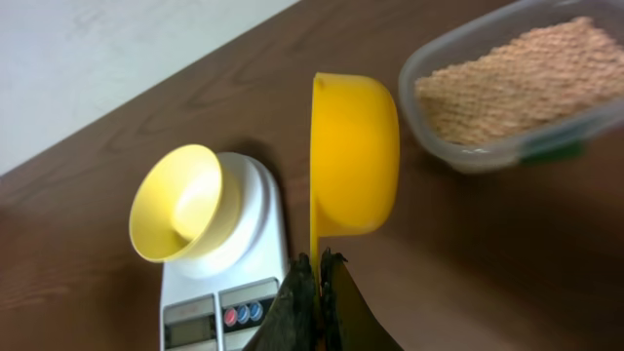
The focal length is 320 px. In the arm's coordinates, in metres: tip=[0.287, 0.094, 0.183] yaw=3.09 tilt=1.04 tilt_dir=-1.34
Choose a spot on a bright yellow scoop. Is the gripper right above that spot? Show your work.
Bright yellow scoop: pixel (354, 139)
Where the gripper would land: (414, 336)
Gap right in the image ~ 0.022 m (as if seen from straight overhead; perspective puts the point's pixel left of the landing spot)
Gap up in the image ~ 0.040 m
Image right, in the arm's axes = (cos(yaw), sin(yaw)) = (cos(3.09), sin(3.09)) = (-0.999, 0.052)
Image up, in the arm's axes = (-sin(yaw), cos(yaw)) = (-0.052, -0.999)
Move = gap right * image right + gap up * image up = 0.022 * (-0.999, 0.052) + 0.040 * (-0.052, -0.999) = (-0.024, -0.039) m
Goal = tip + move = (0.287, 0.094) + (-0.024, -0.039) = (0.263, 0.055) m
Length of the move = sqrt((-0.024)**2 + (-0.039)**2) = 0.046 m
Lined up (within 0.02 m)? 0.046 >= 0.02, so no
